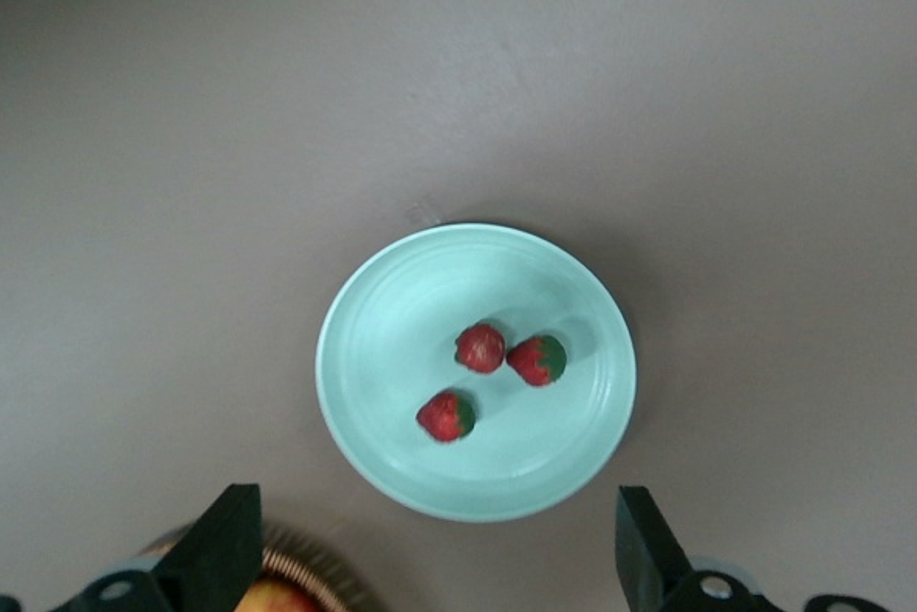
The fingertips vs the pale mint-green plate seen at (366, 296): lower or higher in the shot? Lower.
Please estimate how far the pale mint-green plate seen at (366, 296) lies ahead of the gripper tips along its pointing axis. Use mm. 213mm.
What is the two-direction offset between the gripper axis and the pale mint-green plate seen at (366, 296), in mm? Left 60mm and up 28mm.
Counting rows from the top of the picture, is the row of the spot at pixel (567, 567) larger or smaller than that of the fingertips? Larger.
